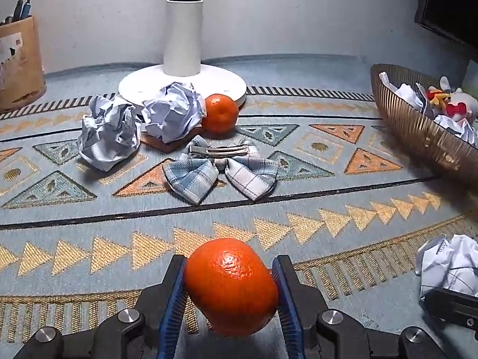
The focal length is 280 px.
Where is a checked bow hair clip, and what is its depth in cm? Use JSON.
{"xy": [191, 176], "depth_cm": 20.6}
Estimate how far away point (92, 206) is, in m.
0.19
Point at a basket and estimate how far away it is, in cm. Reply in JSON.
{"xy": [424, 139], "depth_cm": 22.3}
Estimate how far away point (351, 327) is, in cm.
6.9
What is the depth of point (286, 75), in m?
0.43
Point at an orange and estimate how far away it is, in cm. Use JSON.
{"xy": [230, 282], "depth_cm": 9.4}
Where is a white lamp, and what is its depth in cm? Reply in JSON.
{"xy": [181, 63], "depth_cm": 33.5}
